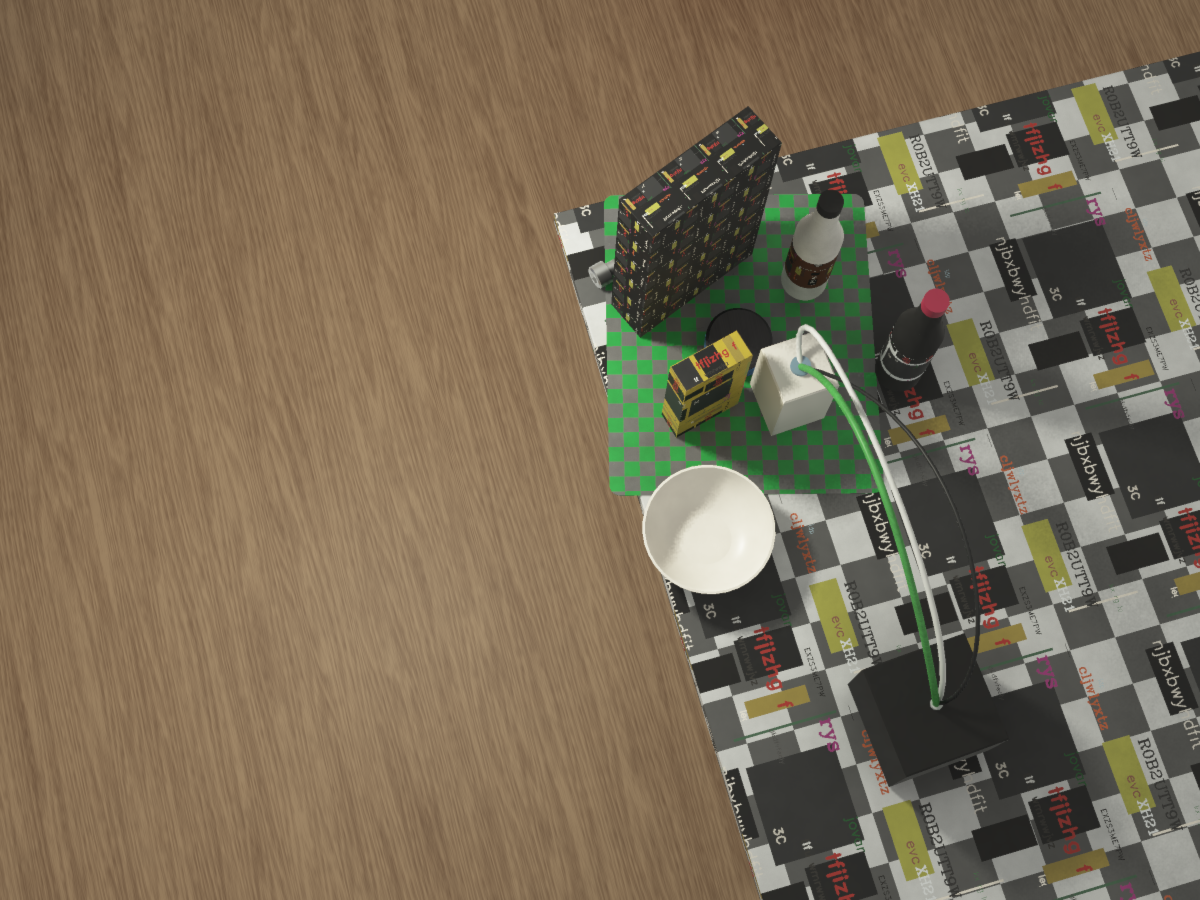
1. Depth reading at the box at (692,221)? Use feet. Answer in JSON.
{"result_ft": 6.2}
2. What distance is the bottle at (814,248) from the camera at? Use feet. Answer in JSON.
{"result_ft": 6.6}
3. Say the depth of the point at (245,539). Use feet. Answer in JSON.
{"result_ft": 9.8}
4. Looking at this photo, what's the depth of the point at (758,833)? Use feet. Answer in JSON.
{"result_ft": 6.4}
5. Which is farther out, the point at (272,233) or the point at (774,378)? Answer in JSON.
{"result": "point at (272,233)"}
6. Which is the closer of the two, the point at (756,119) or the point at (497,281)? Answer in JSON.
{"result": "point at (756,119)"}
